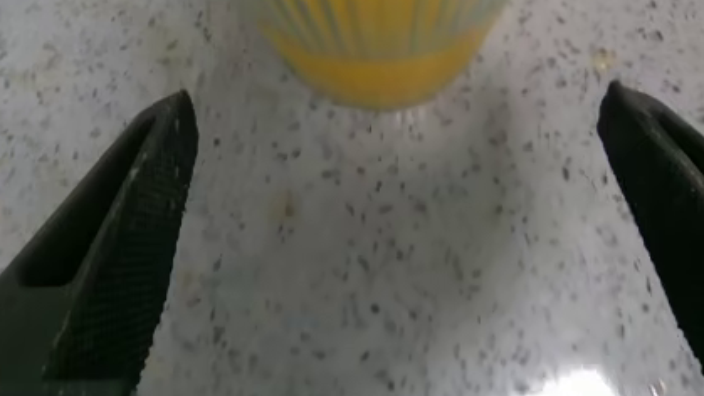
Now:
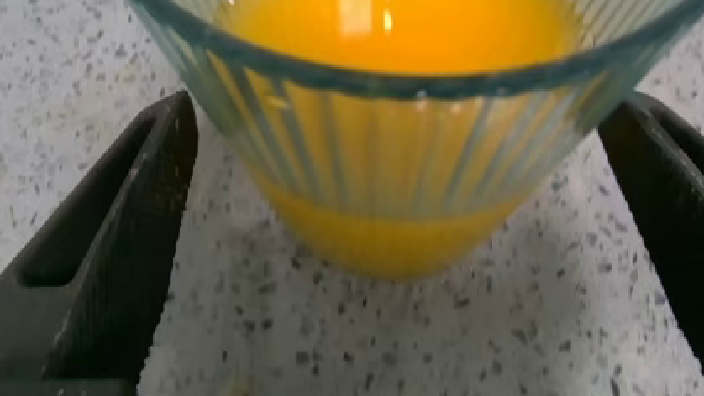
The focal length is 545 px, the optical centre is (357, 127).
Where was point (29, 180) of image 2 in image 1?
[82, 63]
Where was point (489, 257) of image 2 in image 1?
[467, 84]
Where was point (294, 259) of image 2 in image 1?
[311, 102]
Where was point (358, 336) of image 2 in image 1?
[367, 154]
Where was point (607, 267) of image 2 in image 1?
[562, 83]
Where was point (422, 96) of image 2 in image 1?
out of view
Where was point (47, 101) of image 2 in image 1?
out of view
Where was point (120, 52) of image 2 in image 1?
out of view
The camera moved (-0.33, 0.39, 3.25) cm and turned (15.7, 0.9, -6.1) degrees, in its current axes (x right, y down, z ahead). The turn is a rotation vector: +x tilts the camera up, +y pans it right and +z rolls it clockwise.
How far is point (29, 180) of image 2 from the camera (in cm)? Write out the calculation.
Match in image 1: (82, 63)
Lens distortion: small
With the camera's turn undone = (82, 63) rotated by (-15.7, -0.9, 6.1) degrees = (72, 183)
Disparity in x = 72 − 29 = 43 px
Pixels from centre = 72 − 357 = -285 px
Depth = (focal length × move right − pixels from centre × move ahead) ÷ disparity = (545 × (-0.33) − (-285) × 3.25) ÷ 43 = (-179.85 − (-926.25)) ÷ 43 = 746.4 ÷ 43 = 17.4 cm
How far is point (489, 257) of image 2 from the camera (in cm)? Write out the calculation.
Match in image 1: (467, 84)
Lens distortion: small
With the camera's turn undone = (467, 84) rotated by (-15.7, -0.9, 6.1) degrees = (456, 246)
Disparity in x = 456 − 489 = -33 px
Pixels from centre = 456 − 357 = 99 px
Depth = (focal length × move right − pixels from centre × move ahead) ÷ disparity = (545 × (-0.33) − 99 × 3.25) ÷ (-33) = (-179.85 − 321.75) ÷ (-33) = -501.6 ÷ (-33) = 15.2 cm
